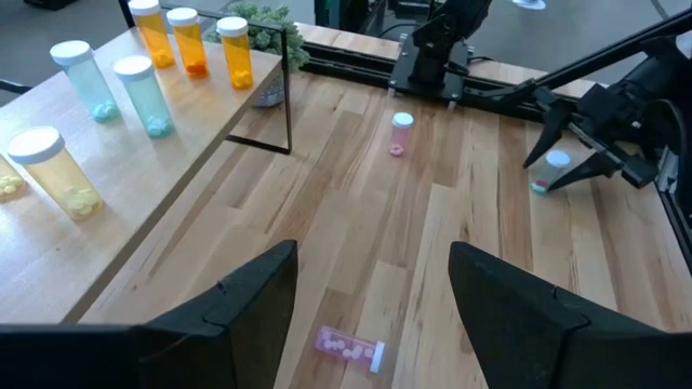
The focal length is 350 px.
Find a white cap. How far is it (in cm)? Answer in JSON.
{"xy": [35, 146], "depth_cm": 19.8}
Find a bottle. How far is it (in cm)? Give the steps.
Pixel: (70, 53)
Opposite edges: (75, 88), (99, 72)
Size in the image = √((99 - 75)² + (88 - 72)²) = 29 px
Real size ≈ 2.4 cm
Depth = focal length · real size / size in the image = 350 · 2.4 / 29 = 29.0 cm
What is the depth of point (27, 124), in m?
0.299
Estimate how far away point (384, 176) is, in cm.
48.7
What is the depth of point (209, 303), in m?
0.065
